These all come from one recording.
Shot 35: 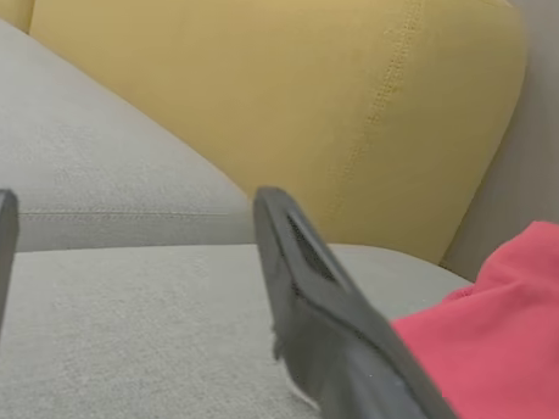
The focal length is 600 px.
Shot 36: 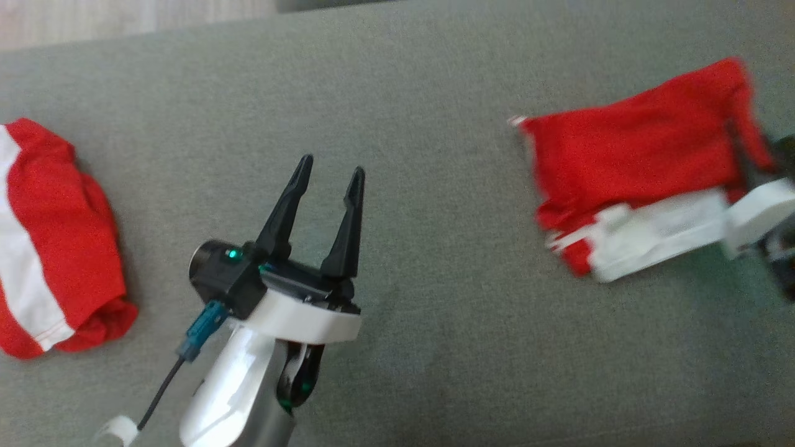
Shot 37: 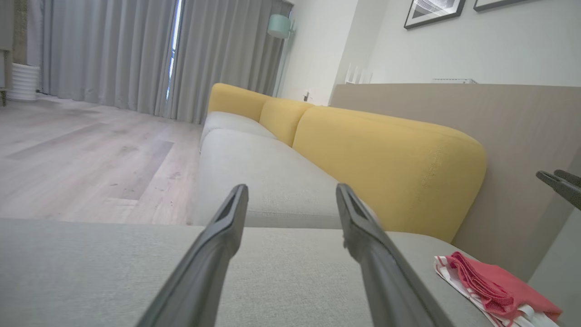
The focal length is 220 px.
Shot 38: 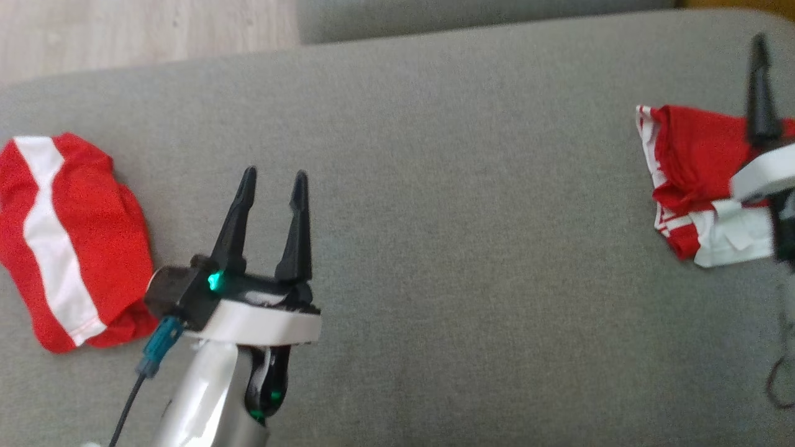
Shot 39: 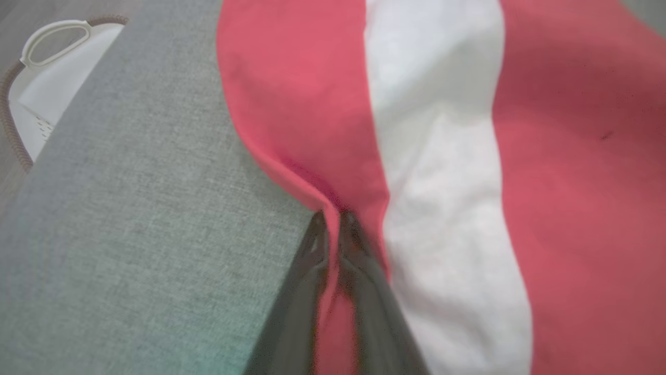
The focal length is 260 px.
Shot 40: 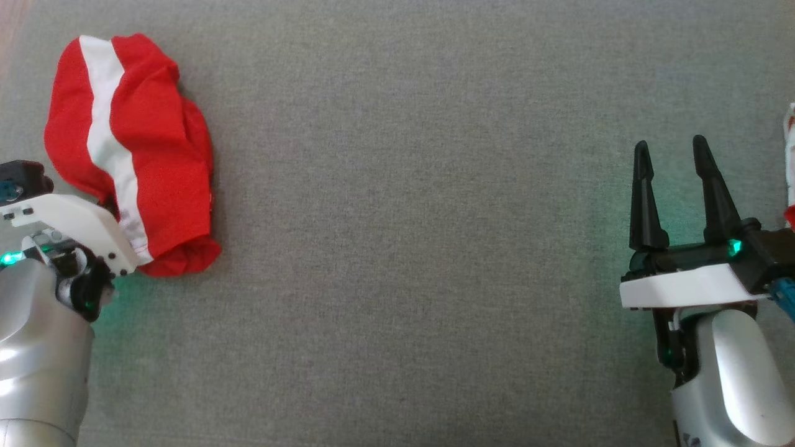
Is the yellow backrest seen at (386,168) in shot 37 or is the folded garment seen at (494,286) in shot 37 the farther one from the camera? yellow backrest
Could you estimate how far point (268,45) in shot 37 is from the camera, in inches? 130.6
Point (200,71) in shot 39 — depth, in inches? 4.8
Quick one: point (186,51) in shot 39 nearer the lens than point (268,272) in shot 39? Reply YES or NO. NO
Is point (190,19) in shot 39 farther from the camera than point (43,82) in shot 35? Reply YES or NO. NO
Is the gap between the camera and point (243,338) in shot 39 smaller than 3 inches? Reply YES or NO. NO
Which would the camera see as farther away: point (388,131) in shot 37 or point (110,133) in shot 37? point (110,133) in shot 37
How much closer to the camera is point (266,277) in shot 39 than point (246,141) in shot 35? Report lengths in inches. 30.2
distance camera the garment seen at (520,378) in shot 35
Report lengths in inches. 13.1
